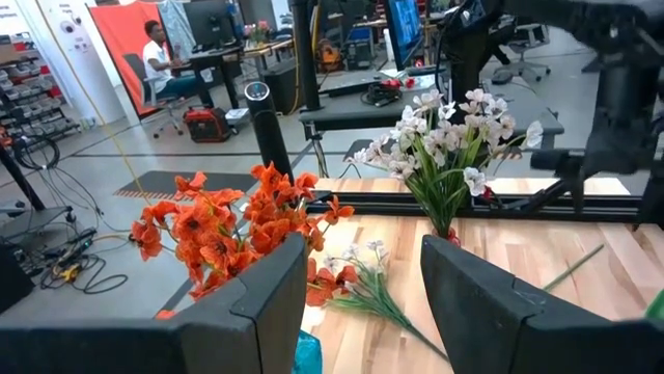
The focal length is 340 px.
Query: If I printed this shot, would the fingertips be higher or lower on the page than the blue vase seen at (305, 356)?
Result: Higher
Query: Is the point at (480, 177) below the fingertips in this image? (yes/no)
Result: No
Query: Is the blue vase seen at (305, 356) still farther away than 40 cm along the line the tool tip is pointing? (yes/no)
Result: No
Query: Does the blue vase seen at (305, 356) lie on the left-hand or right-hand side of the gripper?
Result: Left
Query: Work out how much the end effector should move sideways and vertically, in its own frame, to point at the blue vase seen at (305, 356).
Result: Left: 4.8 cm; down: 28.2 cm
